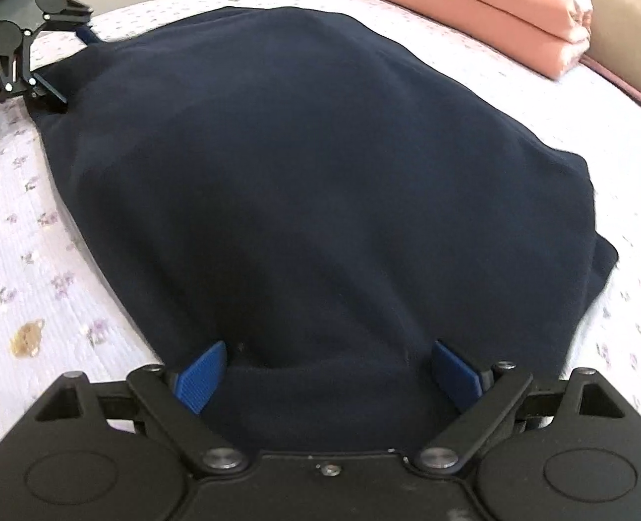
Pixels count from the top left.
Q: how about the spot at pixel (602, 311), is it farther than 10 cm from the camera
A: Yep
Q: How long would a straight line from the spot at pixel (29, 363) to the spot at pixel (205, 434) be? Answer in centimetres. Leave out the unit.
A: 15.7
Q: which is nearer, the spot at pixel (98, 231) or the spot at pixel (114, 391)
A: spot at pixel (114, 391)
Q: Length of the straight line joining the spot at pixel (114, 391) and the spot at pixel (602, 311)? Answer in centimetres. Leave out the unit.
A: 31.2
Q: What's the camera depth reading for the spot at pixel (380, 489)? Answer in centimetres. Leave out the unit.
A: 4.8
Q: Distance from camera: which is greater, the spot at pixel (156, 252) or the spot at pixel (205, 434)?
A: spot at pixel (156, 252)
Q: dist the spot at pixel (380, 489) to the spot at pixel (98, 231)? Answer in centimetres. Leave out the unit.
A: 19.5
